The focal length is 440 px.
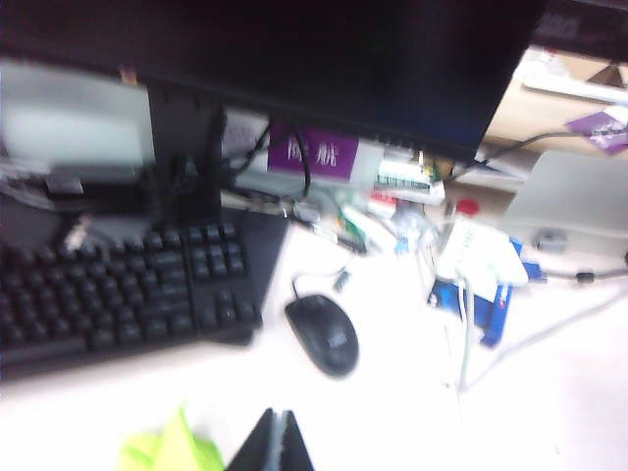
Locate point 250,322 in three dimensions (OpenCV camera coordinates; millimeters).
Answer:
(-76, 91, 471)

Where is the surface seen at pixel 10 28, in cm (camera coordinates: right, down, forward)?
(-22.5, -15.0, 31.9)

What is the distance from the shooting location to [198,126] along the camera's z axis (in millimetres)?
472

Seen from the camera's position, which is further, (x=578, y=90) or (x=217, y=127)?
(x=578, y=90)

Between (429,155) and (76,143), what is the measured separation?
476 mm

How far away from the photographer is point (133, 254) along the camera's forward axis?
49.6cm

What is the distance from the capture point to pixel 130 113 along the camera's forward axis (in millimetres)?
553

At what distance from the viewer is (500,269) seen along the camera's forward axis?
585mm

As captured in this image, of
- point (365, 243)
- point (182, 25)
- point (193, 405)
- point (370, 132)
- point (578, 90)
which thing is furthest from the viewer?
point (578, 90)

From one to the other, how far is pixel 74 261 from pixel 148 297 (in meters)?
0.092

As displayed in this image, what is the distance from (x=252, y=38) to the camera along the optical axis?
0.996 feet

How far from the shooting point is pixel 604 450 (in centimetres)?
47.0

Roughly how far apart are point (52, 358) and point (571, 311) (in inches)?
24.10

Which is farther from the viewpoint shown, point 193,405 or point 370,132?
point 193,405

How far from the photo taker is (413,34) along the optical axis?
0.937ft

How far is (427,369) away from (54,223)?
488mm

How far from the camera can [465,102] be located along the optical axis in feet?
1.024

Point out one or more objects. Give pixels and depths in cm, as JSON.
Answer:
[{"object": "mouse", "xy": [324, 334], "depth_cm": 48.2}, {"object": "keyboard", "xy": [118, 289], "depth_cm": 46.6}]
